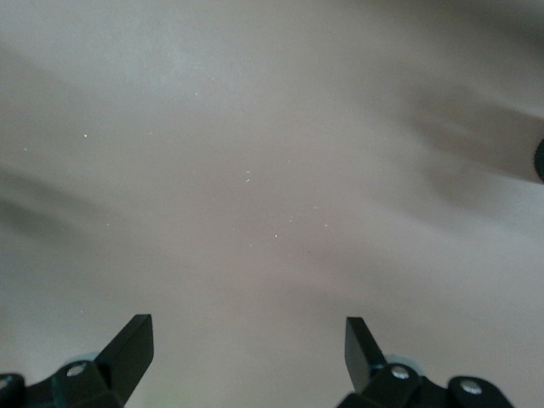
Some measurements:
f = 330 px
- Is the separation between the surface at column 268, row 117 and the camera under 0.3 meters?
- no
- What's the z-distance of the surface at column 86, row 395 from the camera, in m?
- 0.098 meters
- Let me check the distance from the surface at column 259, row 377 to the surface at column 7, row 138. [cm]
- 58.8 centimeters
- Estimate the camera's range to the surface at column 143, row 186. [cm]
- 53.5 centimeters
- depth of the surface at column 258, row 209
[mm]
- 539 millimeters
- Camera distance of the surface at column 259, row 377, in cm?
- 59.4 centimeters
